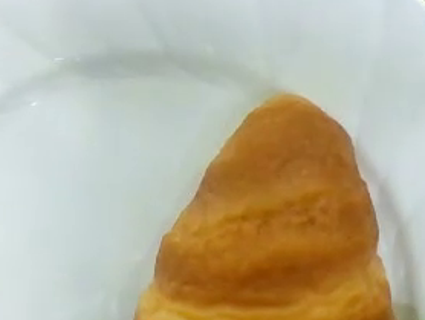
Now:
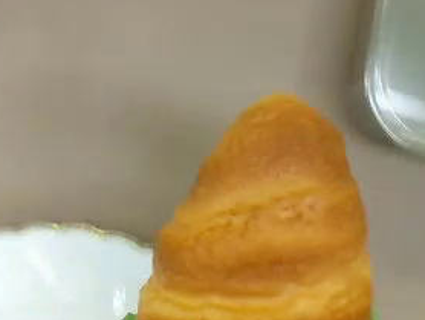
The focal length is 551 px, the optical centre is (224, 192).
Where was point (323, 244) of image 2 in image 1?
moved
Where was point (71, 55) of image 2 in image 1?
out of view
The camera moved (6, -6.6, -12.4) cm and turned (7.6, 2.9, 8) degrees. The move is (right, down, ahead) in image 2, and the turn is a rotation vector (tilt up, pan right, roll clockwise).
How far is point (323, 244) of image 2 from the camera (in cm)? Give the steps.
Same point in image 1: it moved, so can't triangulate
Depth: about 10.6 cm
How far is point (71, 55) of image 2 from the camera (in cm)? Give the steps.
Same point in image 1: out of view, so can't triangulate
Depth: about 25.2 cm
